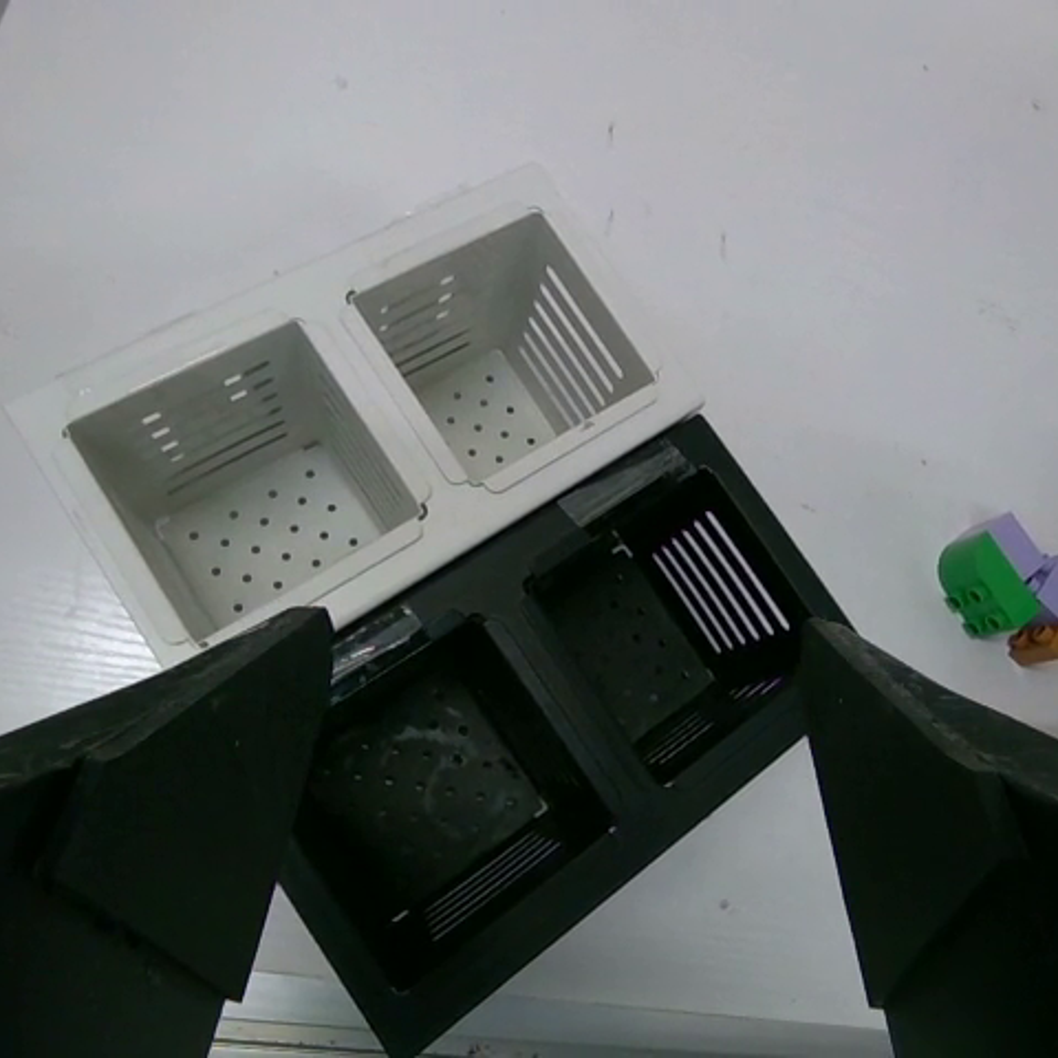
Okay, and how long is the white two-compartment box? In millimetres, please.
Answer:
184 mm
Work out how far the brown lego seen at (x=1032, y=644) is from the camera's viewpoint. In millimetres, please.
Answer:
437 mm
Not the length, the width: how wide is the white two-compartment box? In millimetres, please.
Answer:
103 mm
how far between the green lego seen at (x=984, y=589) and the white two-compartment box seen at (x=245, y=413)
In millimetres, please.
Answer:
345 mm
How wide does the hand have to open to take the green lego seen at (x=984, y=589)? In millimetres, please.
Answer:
38 mm
